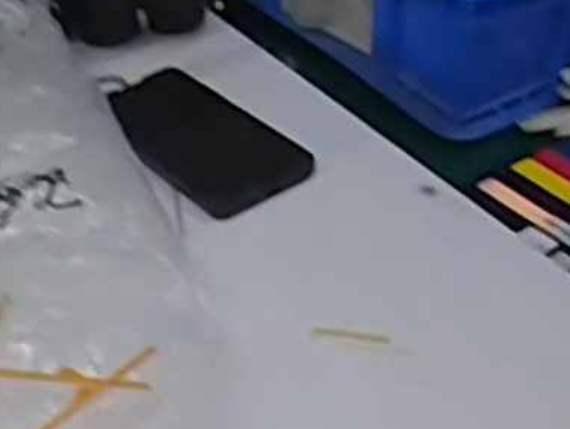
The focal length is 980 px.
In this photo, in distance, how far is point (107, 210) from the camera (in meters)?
0.512

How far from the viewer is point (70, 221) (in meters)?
0.492

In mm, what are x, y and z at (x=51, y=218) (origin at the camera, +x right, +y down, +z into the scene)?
(-118, 2, 489)

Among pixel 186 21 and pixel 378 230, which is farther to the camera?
pixel 186 21

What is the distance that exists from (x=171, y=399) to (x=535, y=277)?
8.20 inches

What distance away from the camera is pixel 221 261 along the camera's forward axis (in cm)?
54.5

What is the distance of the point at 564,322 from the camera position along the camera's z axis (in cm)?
50.6

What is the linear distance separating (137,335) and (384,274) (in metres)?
0.147

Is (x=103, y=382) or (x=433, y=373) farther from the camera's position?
(x=433, y=373)

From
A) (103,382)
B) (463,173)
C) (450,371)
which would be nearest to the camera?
(103,382)

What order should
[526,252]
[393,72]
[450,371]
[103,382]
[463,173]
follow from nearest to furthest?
[103,382], [450,371], [526,252], [463,173], [393,72]

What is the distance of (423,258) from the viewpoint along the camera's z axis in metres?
0.544

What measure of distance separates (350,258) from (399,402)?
0.356 ft

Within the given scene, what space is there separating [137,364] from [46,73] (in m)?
0.277

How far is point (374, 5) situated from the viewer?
741 millimetres

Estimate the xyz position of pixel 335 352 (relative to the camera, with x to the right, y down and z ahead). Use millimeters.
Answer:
(25, 68, 492)

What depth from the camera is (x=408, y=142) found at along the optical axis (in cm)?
65.3

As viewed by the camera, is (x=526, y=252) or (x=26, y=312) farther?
(x=526, y=252)

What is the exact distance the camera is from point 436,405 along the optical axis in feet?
1.533

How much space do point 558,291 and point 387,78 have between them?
0.274 metres

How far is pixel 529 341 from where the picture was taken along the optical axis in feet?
1.634

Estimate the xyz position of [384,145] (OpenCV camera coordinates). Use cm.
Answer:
(6.4, -4.5, 64.6)
